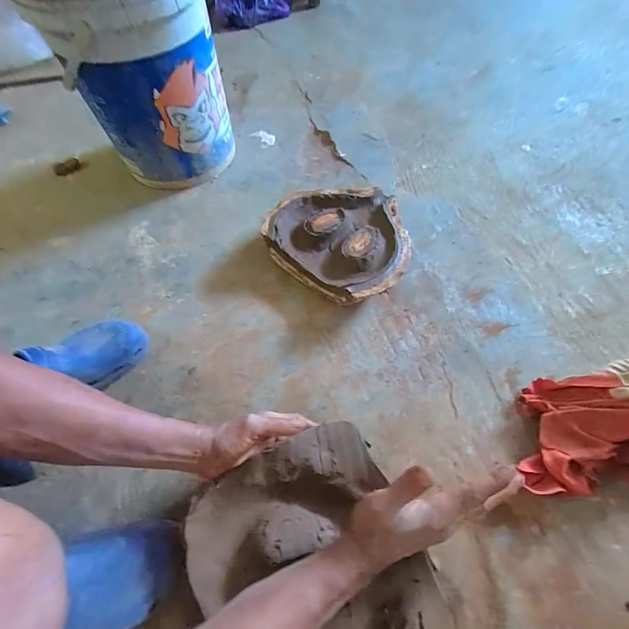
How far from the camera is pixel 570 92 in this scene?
88.6 centimetres

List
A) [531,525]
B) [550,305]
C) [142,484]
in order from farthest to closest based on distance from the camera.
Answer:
[550,305] > [142,484] > [531,525]

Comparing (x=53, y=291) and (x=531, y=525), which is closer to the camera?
(x=531, y=525)

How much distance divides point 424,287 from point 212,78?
0.596 metres

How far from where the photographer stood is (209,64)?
25.24 inches

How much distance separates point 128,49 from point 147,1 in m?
0.075

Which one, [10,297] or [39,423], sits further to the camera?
[10,297]

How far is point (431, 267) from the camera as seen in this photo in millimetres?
643

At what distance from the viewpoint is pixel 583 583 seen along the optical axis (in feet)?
1.340

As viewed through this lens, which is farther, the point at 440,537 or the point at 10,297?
the point at 10,297

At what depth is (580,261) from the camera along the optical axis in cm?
62.1

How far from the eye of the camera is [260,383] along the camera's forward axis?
0.551m

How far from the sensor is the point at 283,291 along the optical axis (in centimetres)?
62.6

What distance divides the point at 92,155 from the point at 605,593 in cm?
130.8

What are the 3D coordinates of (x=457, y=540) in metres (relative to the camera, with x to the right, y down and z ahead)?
(0.187, 0.295, 0.433)

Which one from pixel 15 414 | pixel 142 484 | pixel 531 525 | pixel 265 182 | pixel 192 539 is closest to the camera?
pixel 15 414

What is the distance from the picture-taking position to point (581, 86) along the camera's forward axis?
89.3 cm

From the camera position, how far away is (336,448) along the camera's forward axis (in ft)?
1.429

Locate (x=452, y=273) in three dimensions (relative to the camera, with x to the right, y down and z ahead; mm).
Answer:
(264, -78, 633)

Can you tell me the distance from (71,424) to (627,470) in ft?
2.166

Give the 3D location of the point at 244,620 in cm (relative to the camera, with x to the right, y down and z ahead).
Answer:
(-6.1, 26.6, 28.8)

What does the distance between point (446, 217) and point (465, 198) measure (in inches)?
2.63

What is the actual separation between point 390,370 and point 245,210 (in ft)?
1.548
